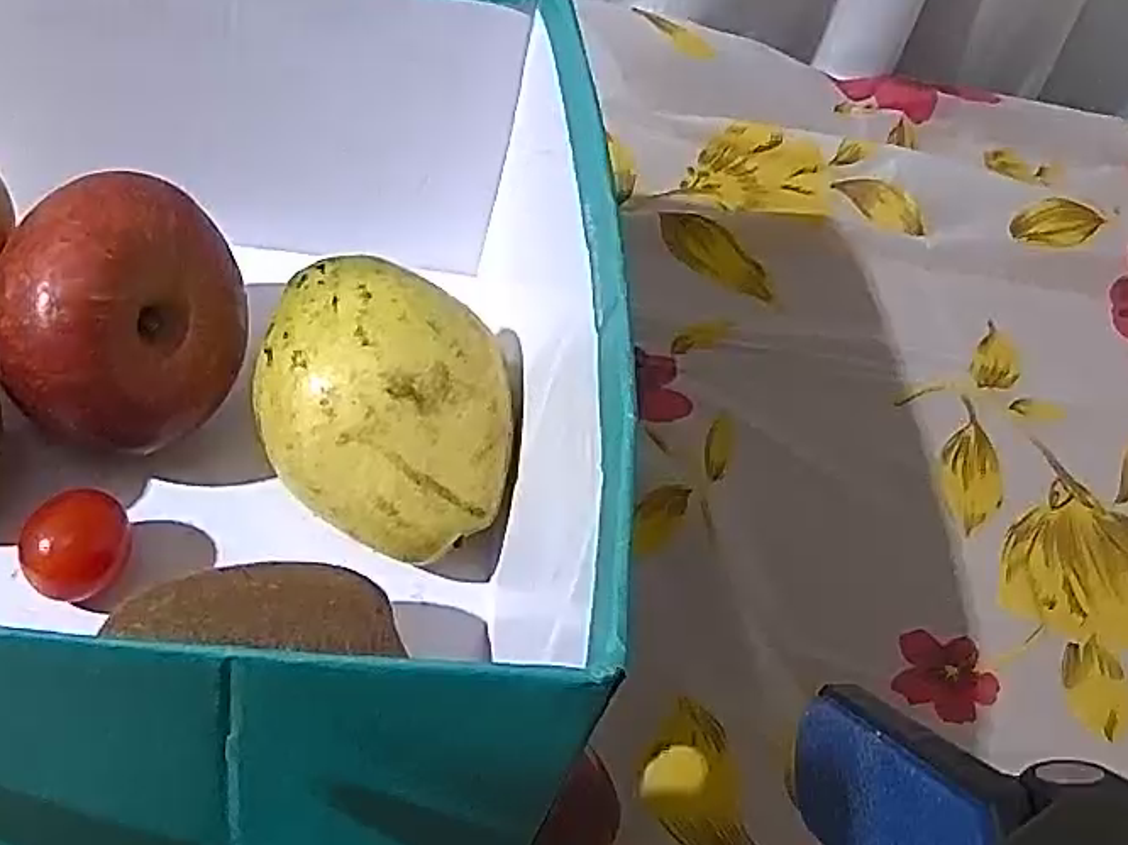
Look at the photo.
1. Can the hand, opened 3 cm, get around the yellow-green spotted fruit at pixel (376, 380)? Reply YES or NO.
NO
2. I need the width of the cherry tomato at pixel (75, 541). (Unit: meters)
~0.028 m
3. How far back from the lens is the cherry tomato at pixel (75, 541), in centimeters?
~28.1 cm
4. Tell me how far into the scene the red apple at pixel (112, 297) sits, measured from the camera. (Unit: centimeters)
~29.0 cm
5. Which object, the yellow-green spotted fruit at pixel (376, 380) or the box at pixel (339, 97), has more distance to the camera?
the box
